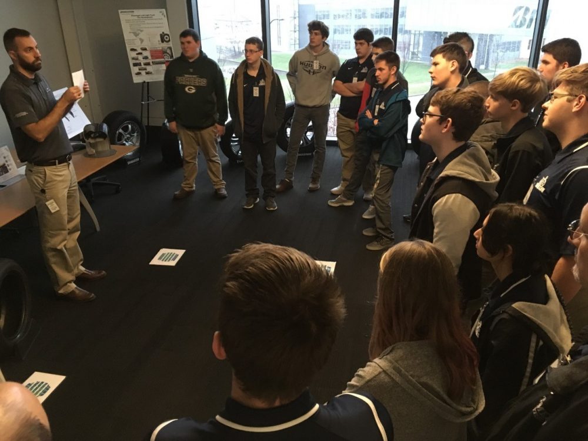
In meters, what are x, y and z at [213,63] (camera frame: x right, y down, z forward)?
(-0.78, -1.53, 4.49)

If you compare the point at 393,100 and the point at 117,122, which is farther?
the point at 117,122

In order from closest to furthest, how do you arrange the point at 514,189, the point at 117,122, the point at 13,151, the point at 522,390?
1. the point at 522,390
2. the point at 514,189
3. the point at 13,151
4. the point at 117,122

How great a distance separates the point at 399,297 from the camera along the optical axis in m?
1.27

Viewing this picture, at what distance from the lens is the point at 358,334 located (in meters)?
2.78

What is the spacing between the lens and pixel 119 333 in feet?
9.25

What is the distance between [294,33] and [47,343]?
16.1ft

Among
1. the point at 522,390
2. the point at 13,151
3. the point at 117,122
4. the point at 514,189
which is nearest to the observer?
the point at 522,390

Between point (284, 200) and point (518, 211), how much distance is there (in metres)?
3.17

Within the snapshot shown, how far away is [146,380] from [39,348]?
737 millimetres

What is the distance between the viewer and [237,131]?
4.28 m

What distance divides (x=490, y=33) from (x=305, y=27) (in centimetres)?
229

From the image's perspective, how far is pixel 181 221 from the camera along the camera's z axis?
167 inches

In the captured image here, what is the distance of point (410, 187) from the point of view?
4.89m

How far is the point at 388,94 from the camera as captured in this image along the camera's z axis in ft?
11.8

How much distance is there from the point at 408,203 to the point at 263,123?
1.59 m

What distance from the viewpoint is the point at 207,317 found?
2.96 meters

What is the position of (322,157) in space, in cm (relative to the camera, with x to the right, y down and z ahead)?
(29, -65, 478)

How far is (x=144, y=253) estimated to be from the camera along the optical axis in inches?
146

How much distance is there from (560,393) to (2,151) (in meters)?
3.94

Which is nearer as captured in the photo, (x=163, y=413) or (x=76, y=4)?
(x=163, y=413)

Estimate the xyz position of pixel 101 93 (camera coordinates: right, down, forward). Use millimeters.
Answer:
(-2602, -1720, 6254)

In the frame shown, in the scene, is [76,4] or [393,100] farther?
[76,4]
